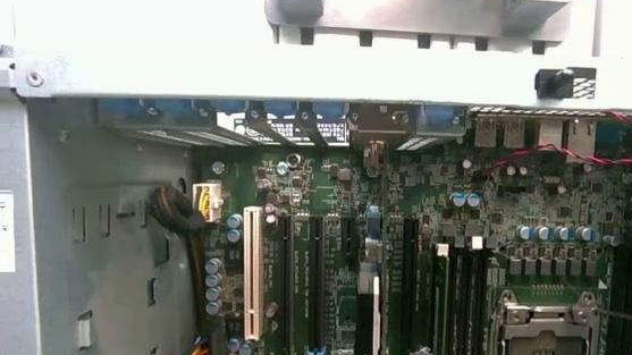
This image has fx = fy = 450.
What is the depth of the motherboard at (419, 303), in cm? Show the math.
Physical span: about 26.5 cm
Endpoints: (223, 327), (612, 281)
Span in the image = sqrt((612 - 223)^2 + (327 - 281)^2) = 392 px
Depth = focal length * physical span / span in the image = 450 * 26.5 / 392 = 30.4 cm
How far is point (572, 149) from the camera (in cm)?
26.3
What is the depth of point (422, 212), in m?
0.29
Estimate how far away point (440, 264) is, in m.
0.28
